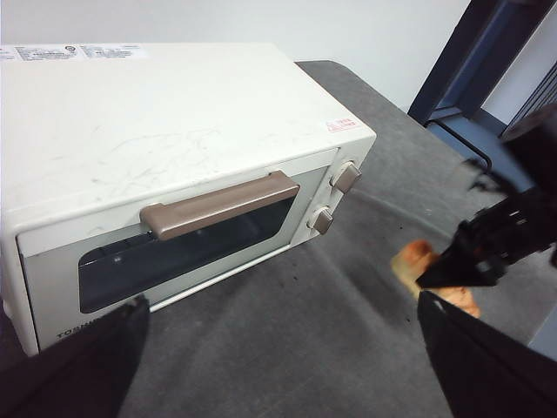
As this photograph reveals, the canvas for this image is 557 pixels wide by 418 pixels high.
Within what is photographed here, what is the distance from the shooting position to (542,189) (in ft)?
1.14

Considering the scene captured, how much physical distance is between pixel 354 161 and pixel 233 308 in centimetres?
22.2

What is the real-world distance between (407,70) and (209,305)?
1.29 meters

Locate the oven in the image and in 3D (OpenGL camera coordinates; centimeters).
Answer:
[157,131], at (-10.4, 6.4, -32.1)

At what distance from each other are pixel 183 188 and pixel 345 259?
348 mm

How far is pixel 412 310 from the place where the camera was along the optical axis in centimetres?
55.5

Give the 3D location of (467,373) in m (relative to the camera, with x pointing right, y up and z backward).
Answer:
(0.043, -0.038, -0.093)

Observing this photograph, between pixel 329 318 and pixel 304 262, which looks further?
pixel 304 262

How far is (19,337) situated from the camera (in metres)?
0.33

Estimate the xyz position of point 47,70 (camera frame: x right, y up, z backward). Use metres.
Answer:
(-0.198, 0.116, -0.331)

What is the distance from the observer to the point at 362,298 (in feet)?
1.78

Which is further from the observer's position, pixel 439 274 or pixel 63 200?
pixel 439 274

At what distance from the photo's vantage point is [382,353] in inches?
19.24

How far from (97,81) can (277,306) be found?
0.31m

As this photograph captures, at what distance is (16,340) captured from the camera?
0.37 meters

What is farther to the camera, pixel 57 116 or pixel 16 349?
pixel 16 349

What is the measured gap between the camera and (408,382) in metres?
0.47

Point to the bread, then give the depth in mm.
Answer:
(413,262), 450 mm

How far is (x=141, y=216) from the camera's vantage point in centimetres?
27.9
